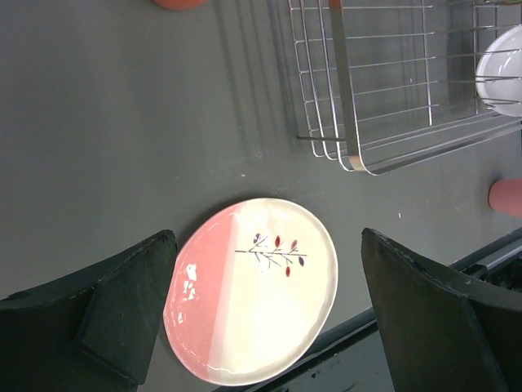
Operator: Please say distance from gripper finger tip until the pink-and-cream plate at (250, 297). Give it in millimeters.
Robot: 221 millimeters.
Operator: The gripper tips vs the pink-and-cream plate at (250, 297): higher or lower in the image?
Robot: Higher.
